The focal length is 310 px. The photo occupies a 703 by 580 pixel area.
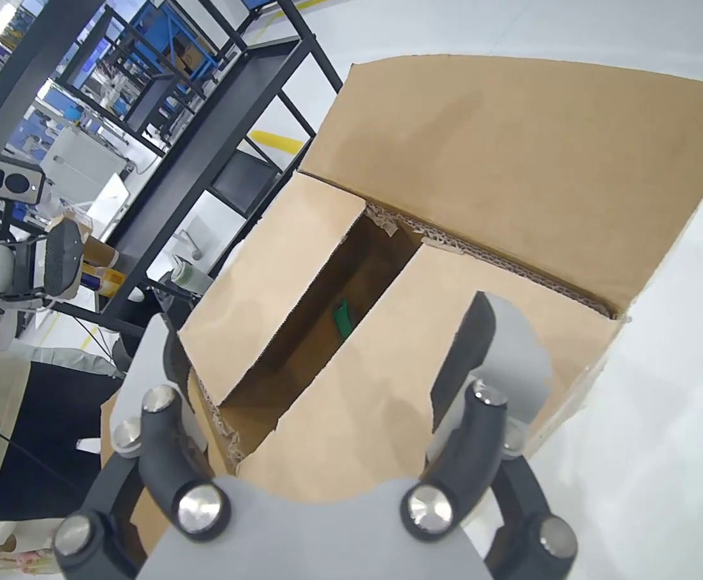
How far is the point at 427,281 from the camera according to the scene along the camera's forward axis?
0.202m

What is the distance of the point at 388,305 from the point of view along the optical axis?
0.209 metres

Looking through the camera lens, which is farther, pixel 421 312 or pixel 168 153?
pixel 168 153

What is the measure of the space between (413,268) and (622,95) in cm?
15.0

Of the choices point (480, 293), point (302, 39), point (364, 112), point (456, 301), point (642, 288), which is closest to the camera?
point (480, 293)

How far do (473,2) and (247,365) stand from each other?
7.350 ft

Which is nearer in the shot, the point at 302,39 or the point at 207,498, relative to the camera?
the point at 207,498

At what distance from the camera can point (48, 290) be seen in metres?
0.203

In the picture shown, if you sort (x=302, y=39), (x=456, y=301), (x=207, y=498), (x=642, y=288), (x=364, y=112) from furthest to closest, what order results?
(x=302, y=39)
(x=364, y=112)
(x=456, y=301)
(x=642, y=288)
(x=207, y=498)

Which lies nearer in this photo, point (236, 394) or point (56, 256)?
point (56, 256)

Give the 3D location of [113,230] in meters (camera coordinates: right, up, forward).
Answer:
(-0.618, 0.149, 0.742)

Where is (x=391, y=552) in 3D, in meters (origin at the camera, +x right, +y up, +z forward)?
(0.007, -0.047, 0.055)

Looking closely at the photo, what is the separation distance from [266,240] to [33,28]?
495 mm

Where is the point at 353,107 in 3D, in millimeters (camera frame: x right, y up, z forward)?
(1, 178, 298)

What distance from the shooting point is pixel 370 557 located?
5.4 centimetres

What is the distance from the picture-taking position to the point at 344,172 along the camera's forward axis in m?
0.283

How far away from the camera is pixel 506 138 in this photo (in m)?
0.196

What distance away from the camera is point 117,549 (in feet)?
0.190

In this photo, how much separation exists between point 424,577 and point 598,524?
28.4cm

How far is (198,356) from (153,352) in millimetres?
235

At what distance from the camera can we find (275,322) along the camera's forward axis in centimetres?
26.2

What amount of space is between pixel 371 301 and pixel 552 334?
259 millimetres

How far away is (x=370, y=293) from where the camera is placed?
40.8 cm
